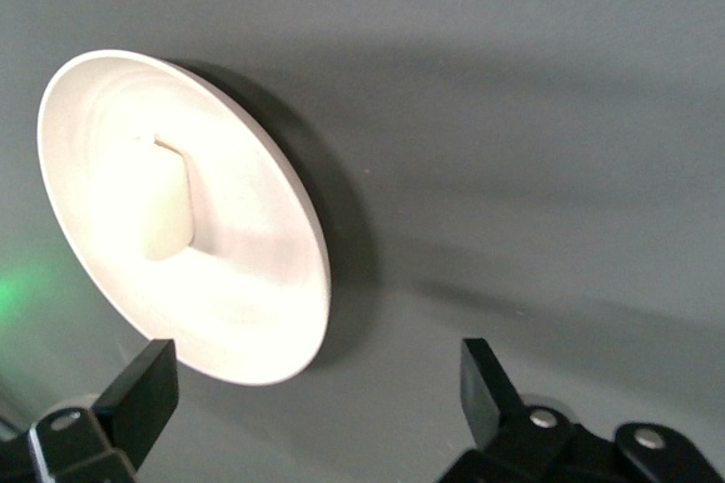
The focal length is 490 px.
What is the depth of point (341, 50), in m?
0.192
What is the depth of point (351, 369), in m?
0.273
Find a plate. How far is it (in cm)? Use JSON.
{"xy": [238, 295], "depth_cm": 27.9}
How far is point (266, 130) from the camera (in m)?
0.227
